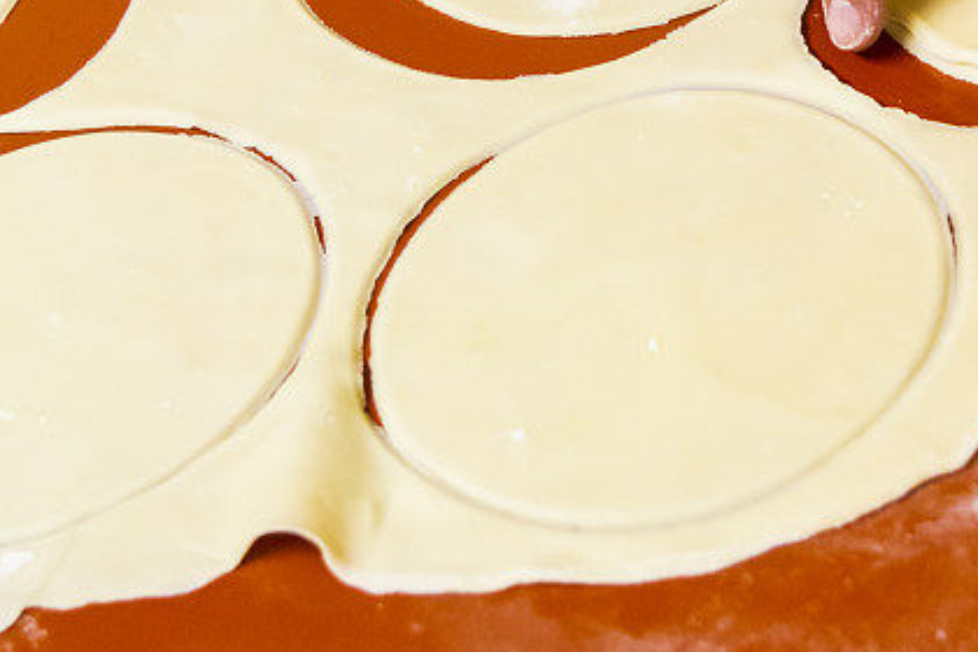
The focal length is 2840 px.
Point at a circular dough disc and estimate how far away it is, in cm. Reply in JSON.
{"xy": [660, 310], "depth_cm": 60.0}
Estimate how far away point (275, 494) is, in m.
0.581
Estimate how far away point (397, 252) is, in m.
0.634
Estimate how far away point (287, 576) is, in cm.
57.3
